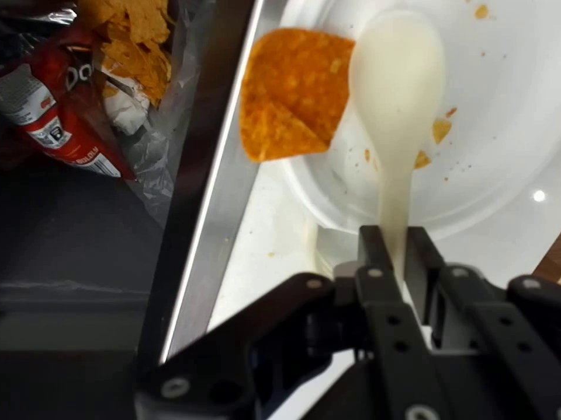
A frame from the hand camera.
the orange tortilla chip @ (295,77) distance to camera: 15.6 centimeters
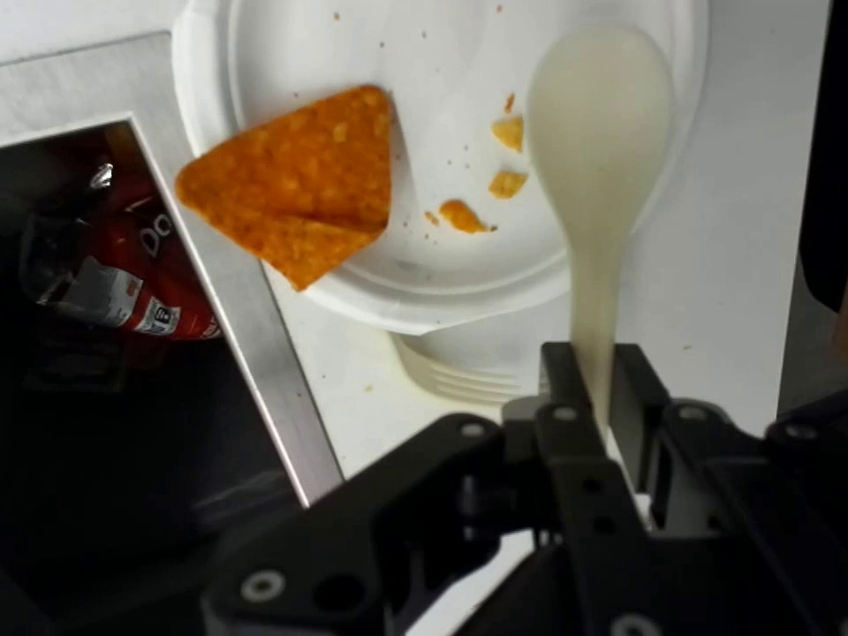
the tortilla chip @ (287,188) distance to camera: 17.5 centimeters
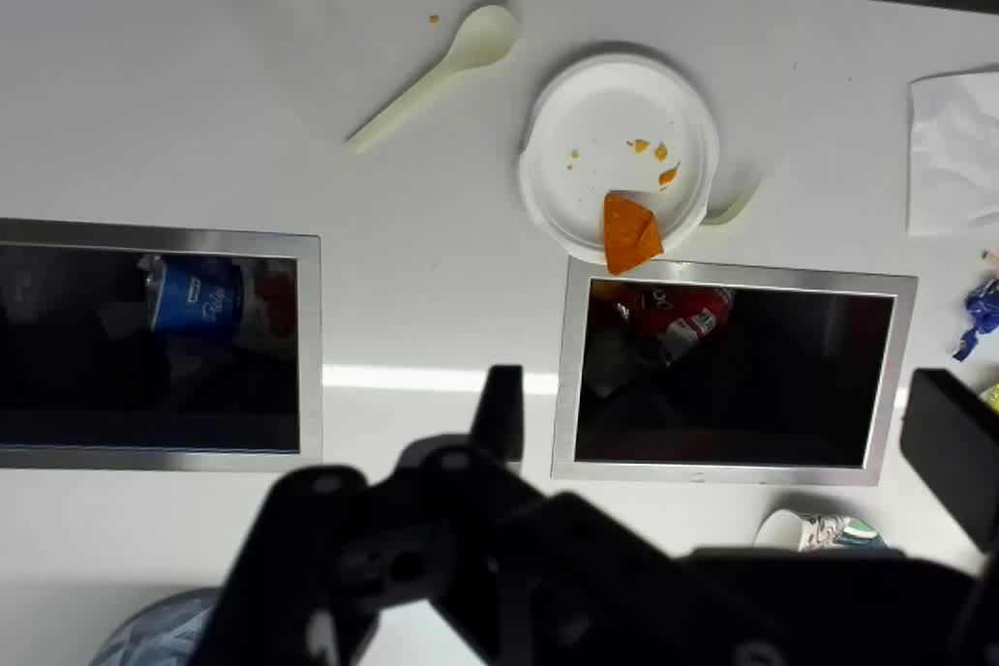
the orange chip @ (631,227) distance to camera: 52.7 centimeters
